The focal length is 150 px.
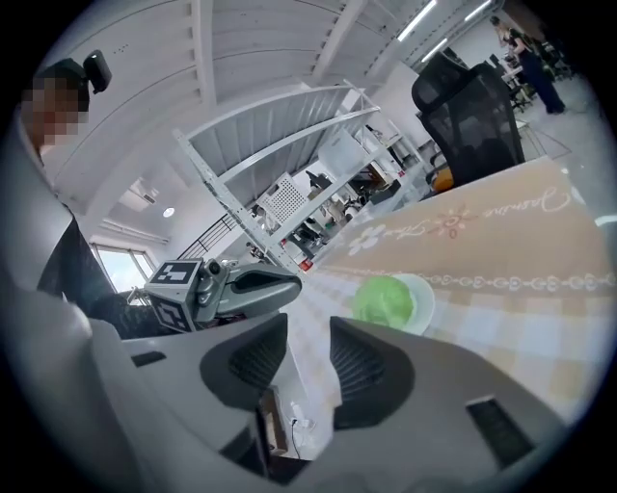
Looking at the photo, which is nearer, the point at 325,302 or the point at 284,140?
the point at 325,302

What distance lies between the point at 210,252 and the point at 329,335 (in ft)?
23.000

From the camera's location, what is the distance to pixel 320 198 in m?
0.815

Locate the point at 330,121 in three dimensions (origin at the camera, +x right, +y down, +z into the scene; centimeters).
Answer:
(16.0, -94.8, 93.8)

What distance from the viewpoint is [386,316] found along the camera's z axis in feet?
0.566

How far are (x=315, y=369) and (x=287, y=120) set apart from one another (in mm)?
1787

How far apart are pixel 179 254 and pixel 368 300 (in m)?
7.457

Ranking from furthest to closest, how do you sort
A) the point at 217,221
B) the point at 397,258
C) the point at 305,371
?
the point at 217,221 > the point at 397,258 > the point at 305,371

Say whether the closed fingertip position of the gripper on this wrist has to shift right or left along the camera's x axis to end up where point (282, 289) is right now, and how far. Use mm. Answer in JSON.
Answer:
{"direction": "left", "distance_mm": 24}

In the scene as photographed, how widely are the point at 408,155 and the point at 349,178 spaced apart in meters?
5.157

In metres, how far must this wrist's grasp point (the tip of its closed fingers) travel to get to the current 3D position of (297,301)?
0.478

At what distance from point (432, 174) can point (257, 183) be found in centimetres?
131.7

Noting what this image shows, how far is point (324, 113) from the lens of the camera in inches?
58.86

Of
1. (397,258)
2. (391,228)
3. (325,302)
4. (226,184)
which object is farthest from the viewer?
(226,184)

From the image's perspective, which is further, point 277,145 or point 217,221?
point 217,221

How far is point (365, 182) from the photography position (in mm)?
5124

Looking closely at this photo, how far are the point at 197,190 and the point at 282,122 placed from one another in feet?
20.354

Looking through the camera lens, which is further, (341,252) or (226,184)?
(226,184)

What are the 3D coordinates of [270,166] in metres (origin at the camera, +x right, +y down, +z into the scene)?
(-0.285, -0.558, 0.966)

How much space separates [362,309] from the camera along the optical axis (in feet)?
0.651

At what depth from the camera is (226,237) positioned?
599.1 cm

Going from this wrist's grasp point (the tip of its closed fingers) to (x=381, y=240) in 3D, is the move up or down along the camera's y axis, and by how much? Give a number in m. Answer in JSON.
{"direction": "up", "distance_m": 0.061}

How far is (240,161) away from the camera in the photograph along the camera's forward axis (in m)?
1.250

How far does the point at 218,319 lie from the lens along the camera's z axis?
142 mm

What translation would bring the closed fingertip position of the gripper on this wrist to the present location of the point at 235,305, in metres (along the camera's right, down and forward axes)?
(-0.080, 0.021, 0.046)

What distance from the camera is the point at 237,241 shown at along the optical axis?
6201mm

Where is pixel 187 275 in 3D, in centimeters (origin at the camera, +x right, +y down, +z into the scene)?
(-15.0, 4.1, 14.6)
